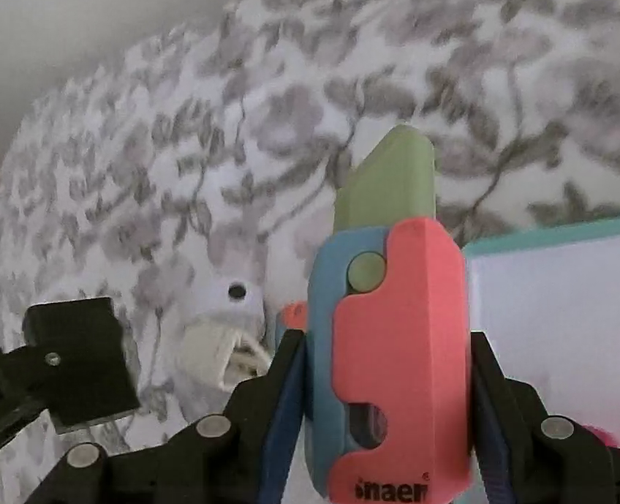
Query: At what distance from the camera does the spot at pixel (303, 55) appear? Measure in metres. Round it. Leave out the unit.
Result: 0.34
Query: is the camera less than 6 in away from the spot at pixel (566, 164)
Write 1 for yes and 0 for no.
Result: 0
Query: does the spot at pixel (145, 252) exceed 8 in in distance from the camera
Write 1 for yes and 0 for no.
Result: 1
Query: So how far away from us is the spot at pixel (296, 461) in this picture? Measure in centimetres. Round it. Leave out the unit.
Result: 22
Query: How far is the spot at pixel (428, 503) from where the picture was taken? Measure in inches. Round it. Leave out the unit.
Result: 3
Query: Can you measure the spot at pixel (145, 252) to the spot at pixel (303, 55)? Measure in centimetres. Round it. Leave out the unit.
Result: 20
